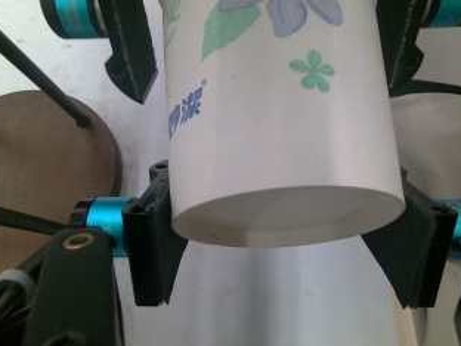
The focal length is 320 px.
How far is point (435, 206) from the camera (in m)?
0.073
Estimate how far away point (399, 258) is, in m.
0.084
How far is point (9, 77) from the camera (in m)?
0.208
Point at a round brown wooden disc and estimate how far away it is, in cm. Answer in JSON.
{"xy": [19, 161], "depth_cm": 17.9}
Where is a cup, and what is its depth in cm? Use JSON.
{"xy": [279, 148], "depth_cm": 5.4}
